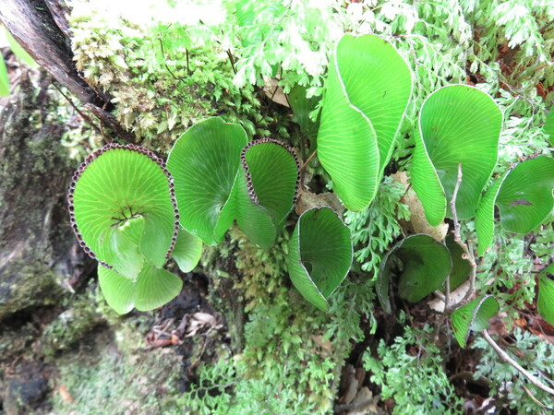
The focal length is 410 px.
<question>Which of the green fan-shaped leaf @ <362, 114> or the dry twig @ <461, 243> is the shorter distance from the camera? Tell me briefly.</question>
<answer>That's the green fan-shaped leaf.</answer>
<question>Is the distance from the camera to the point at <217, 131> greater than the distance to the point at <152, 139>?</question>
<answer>No.</answer>
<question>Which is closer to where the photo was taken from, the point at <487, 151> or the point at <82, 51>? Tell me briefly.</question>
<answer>The point at <487, 151> is closer.</answer>
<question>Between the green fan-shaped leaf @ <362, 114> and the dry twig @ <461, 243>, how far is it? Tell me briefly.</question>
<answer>I get 11.3 cm.</answer>
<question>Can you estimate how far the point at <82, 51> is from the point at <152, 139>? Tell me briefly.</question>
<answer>Just about 7.3 cm.</answer>
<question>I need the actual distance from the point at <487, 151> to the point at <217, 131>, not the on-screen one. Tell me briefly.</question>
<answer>Straight line: 15.3 cm.</answer>
